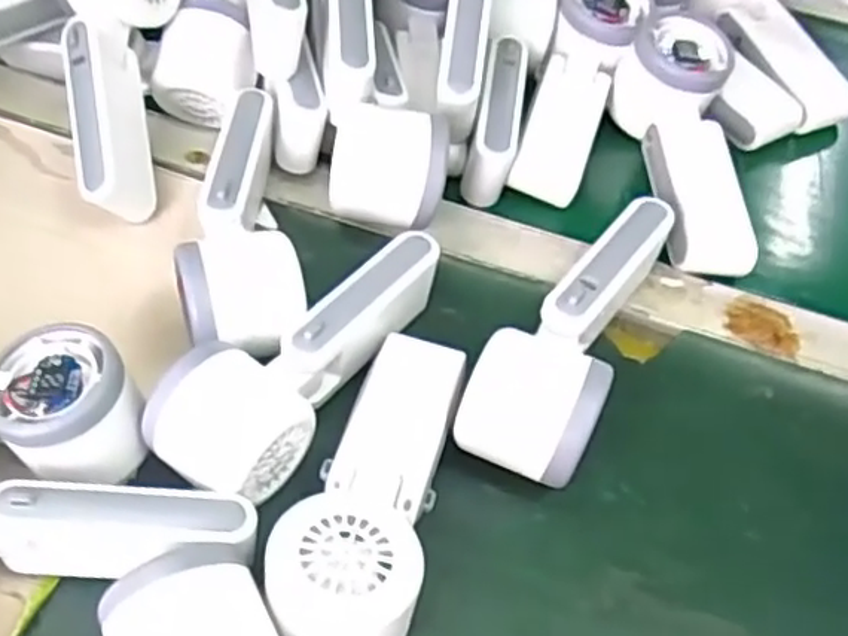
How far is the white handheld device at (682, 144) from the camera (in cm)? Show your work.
Edges: (662, 14), (695, 274)
Physical span ≈ 14.8 cm
Apparent span = √((695 - 662)² + (274 - 14)²) = 262 px
Focal length ≈ 850 px
Depth = focal length · physical span / apparent span = 850 · 14.8 / 262 = 48.0 cm
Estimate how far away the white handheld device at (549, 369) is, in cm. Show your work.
Edges: (646, 196), (527, 479)
Physical span ≈ 14.3 cm
Apparent span = √((646 - 527)² + (479 - 196)²) = 307 px
Depth = focal length · physical span / apparent span = 850 · 14.3 / 307 = 39.6 cm
